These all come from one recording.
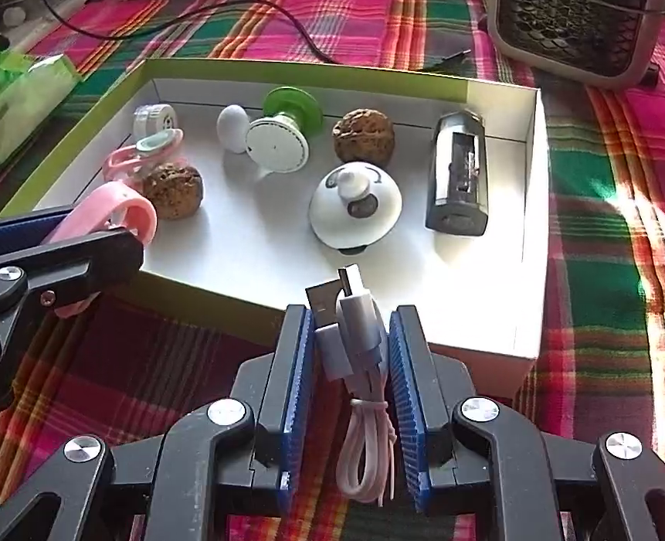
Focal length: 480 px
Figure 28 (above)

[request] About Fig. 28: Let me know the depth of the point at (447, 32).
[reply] Approx. 316 millimetres.
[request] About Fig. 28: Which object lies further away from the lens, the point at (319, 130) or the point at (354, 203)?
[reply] The point at (319, 130).
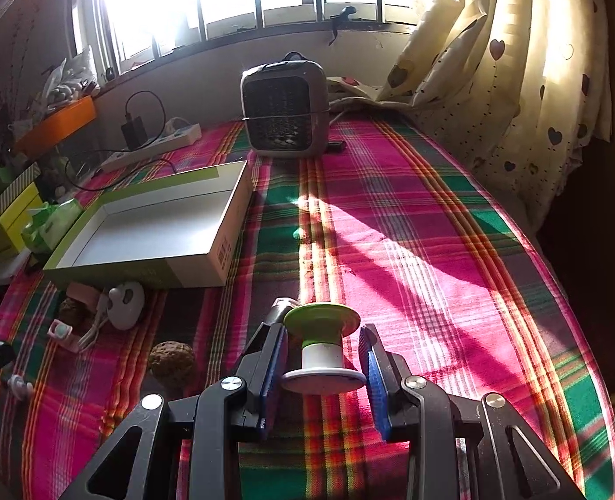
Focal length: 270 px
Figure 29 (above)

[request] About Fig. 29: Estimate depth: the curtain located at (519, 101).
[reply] Approx. 418 millimetres.
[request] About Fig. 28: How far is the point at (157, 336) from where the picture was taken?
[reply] Approx. 192 millimetres.
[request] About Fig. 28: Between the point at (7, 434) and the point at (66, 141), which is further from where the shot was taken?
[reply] The point at (66, 141).
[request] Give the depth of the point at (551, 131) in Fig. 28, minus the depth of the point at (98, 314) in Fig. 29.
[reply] 65 millimetres.
